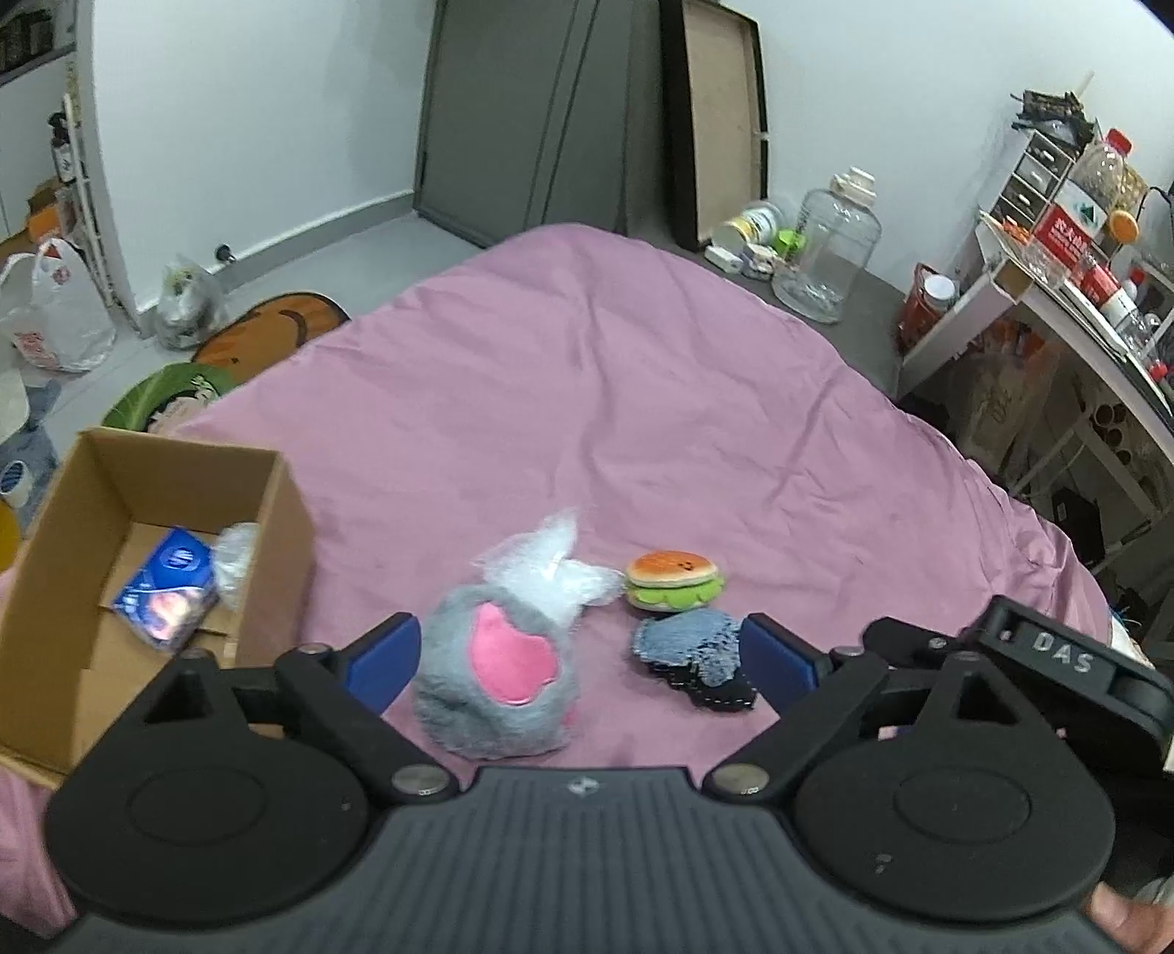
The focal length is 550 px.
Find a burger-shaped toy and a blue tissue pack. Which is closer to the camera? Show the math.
Burger-shaped toy: at (666, 581), depth ≈ 30.4 cm
Blue tissue pack: at (169, 597), depth ≈ 23.9 cm
Comparison: 23.9 < 30.4
Closer to the camera: blue tissue pack
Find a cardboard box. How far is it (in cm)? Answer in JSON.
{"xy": [156, 494], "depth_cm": 26.3}
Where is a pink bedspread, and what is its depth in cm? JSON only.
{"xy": [585, 369], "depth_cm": 44.6}
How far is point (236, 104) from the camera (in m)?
0.773
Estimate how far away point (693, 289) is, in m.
0.556
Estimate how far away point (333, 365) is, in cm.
40.3
